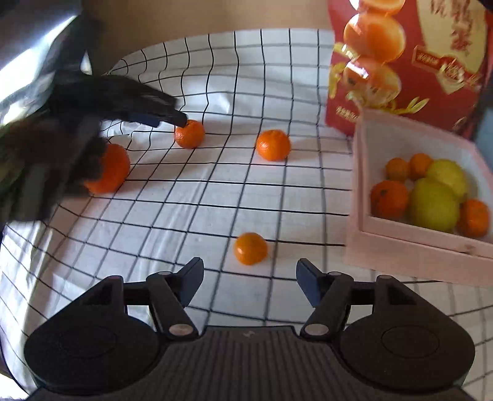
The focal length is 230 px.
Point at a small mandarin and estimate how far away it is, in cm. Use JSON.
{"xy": [250, 248], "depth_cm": 19.5}
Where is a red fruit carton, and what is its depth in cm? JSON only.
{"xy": [410, 62], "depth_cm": 19.5}
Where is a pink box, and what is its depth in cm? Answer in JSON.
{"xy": [401, 244], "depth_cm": 14.9}
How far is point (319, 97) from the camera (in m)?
0.352
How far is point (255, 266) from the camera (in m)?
0.206
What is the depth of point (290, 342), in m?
0.050
